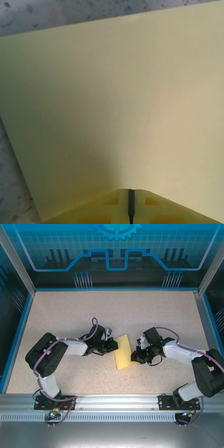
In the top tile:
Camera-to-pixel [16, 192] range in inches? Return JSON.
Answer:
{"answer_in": 3.3}
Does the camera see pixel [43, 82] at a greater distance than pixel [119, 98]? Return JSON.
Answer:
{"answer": false}
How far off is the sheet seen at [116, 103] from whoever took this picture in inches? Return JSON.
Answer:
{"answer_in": 4.1}
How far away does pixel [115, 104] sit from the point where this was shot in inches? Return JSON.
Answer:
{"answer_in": 4.1}
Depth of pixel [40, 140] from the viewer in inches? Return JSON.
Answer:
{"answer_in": 3.4}
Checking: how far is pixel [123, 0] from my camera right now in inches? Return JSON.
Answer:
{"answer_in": 4.3}
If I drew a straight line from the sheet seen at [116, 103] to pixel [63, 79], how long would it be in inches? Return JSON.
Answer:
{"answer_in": 1.1}
